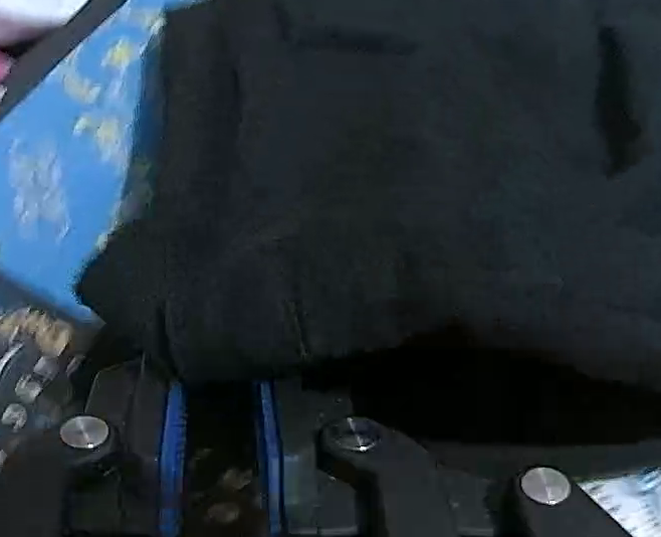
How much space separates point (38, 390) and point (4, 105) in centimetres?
11.4

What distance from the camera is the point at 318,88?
19.0cm

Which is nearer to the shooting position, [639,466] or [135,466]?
[135,466]

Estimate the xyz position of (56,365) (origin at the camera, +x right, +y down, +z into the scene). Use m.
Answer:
(-0.073, 0.029, 0.155)

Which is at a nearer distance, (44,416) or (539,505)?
(539,505)

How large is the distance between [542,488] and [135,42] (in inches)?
8.76

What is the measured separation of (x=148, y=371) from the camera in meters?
0.094

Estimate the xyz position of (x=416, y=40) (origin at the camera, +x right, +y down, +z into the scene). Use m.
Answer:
(0.033, -0.080, 0.210)

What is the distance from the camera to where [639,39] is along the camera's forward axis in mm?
214

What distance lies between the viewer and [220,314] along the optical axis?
97mm

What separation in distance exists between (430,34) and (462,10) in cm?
2.4

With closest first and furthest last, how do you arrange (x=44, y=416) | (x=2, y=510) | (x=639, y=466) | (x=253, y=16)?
1. (x=2, y=510)
2. (x=639, y=466)
3. (x=44, y=416)
4. (x=253, y=16)

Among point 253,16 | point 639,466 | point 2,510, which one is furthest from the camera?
point 253,16

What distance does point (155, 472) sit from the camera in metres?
0.076

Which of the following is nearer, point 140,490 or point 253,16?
point 140,490

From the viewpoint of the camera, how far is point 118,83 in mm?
219

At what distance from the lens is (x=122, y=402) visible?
0.285ft

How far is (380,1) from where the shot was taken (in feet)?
0.714

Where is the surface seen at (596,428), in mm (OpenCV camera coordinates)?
(60, 37, 127)

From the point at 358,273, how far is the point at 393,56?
127mm

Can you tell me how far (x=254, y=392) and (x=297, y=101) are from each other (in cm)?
11.4

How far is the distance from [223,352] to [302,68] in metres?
0.126

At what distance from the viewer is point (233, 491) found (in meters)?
0.129
